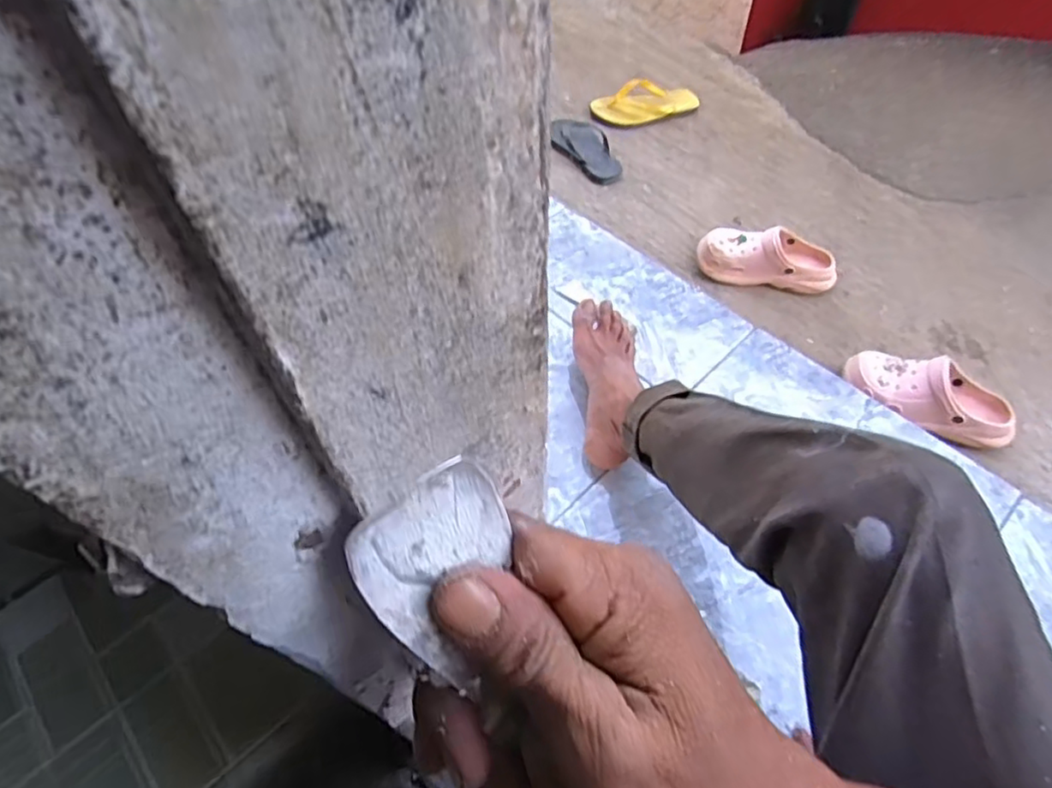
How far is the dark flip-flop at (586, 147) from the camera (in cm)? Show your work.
Edge pixels: (554, 120), (621, 178)
Real size ~ 17.9 cm
Apparent size = sqrt((621 - 554)**2 + (178 - 120)**2) = 89 px
Focal length ~ 640 px
Depth = focal length * real size / apparent size = 640 * 17.9 / 89 = 128.7 cm
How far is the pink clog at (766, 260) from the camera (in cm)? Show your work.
Edge pixels: (696, 247), (836, 266)
Real size ~ 24.8 cm
Apparent size = sqrt((836 - 696)**2 + (266 - 247)**2) = 141 px
Depth = focal length * real size / apparent size = 640 * 24.8 / 141 = 112.6 cm
